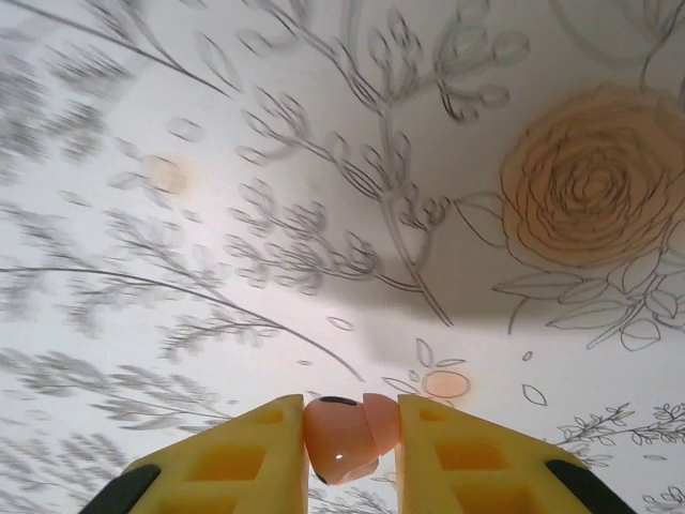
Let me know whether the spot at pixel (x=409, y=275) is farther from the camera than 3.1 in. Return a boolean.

true

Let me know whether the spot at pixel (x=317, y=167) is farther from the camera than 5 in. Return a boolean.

false

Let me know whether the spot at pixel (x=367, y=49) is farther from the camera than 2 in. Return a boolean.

true

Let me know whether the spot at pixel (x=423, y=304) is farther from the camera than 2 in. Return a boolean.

true

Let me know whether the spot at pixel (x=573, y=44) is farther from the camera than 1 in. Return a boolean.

true

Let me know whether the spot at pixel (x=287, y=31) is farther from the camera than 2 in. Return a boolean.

true

